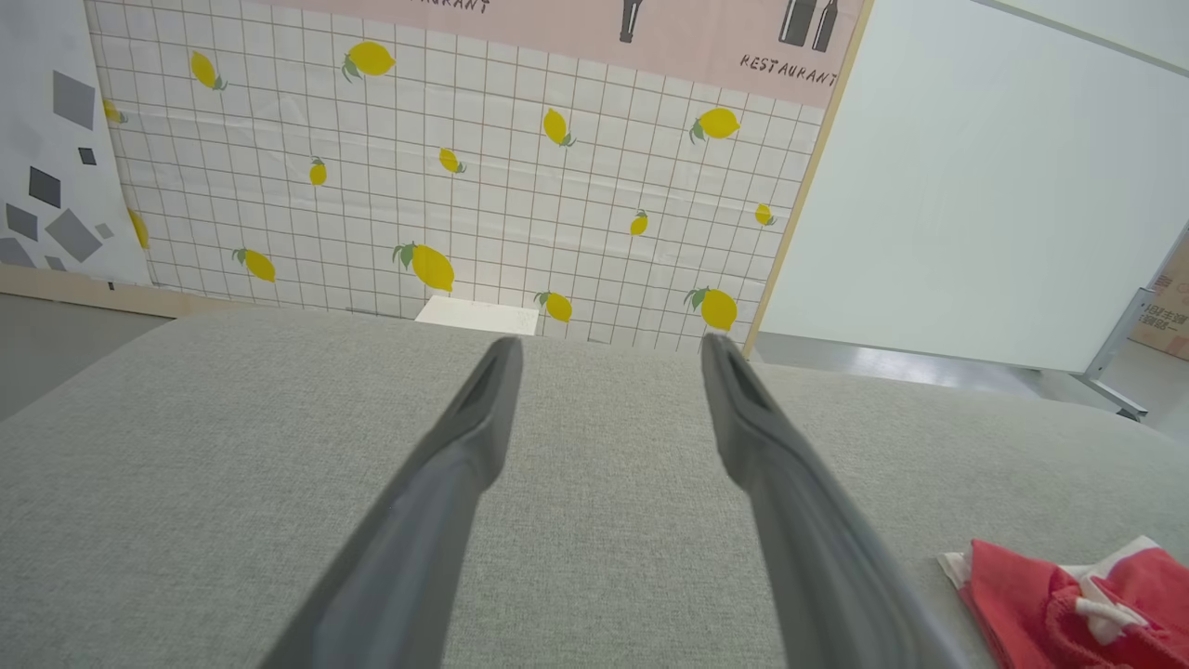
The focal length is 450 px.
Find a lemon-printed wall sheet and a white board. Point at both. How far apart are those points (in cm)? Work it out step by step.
Lemon-printed wall sheet: at (373, 168), depth: about 80.3 cm
White board: at (997, 212), depth: about 106.7 cm
Offset in the image plane: about 137.1 cm
Depth offset = 106.7 - 80.3 = 26.4 cm
Straight-line distance = sqrt(offset in the image plane^2 + depth offset^2) = sqrt(137.1^2 + 26.4^2) = 139.6 cm
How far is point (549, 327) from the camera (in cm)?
95.4
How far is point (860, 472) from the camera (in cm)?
30.9
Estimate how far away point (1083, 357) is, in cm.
126.6
